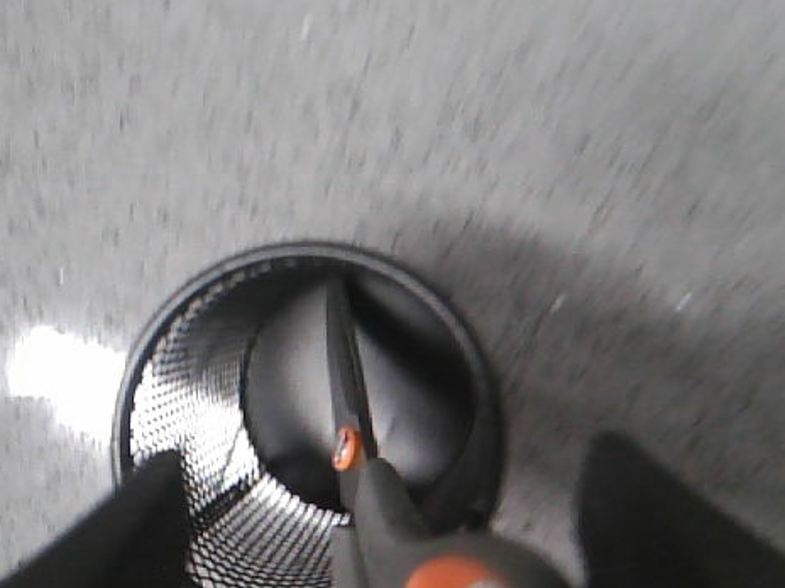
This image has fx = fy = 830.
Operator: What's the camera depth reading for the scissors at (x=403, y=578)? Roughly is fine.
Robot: 9 cm
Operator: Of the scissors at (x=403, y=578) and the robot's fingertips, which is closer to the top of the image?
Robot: the robot's fingertips
